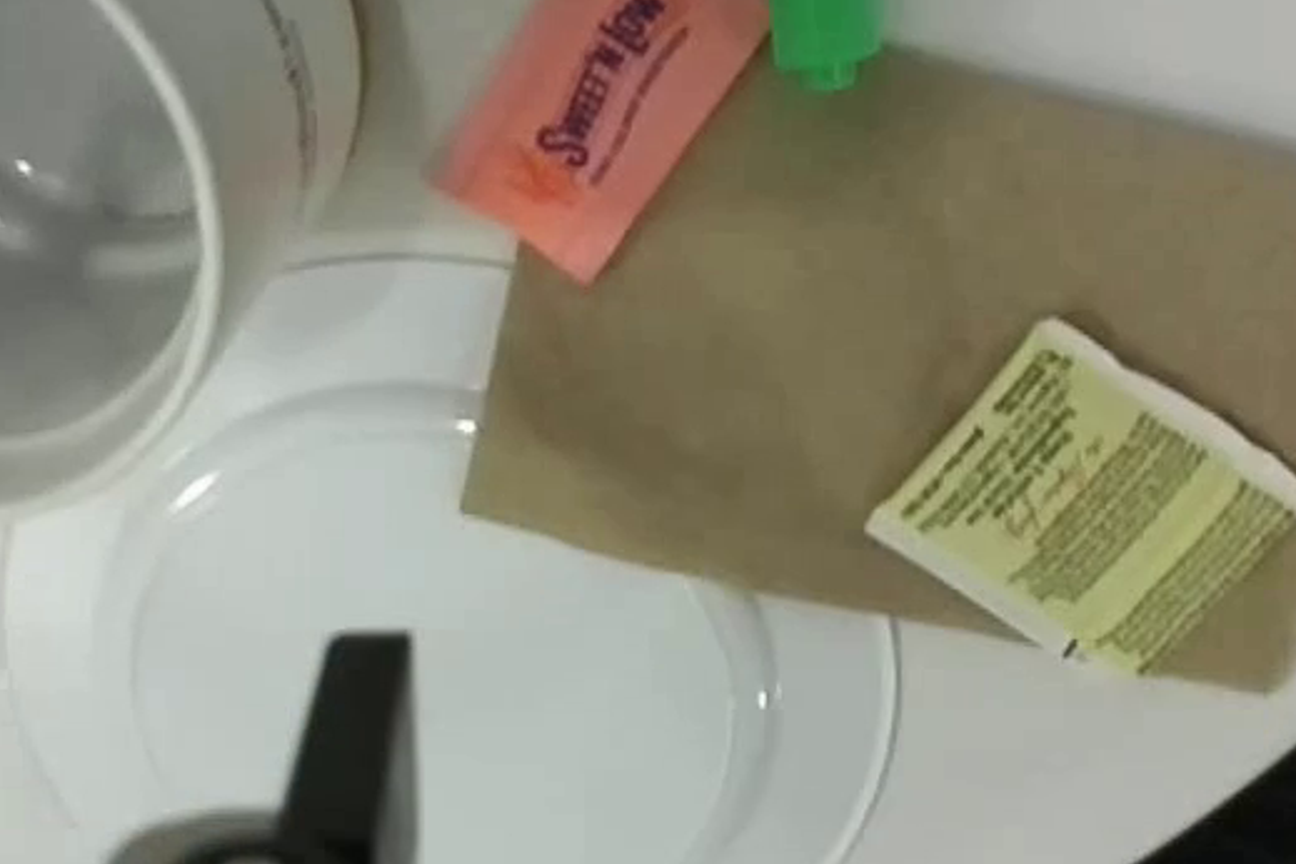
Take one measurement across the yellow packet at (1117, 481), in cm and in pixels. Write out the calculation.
Physical size: about 5.5 cm
Edges: (999, 617), (1188, 401)
Size in the image = sqrt((1188 - 999)^2 + (617 - 401)^2) = 287 px
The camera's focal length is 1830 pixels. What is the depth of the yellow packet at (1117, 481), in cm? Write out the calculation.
Distance = focal length * physical size / size in the image = 1830 * 5.5 / 287 = 35.1 cm
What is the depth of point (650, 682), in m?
0.375
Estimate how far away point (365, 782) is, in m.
0.129
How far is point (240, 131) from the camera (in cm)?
22.8
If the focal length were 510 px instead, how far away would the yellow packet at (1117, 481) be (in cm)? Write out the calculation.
Distance = focal length * physical size / size in the image = 510 * 5.5 / 287 = 9.8 cm
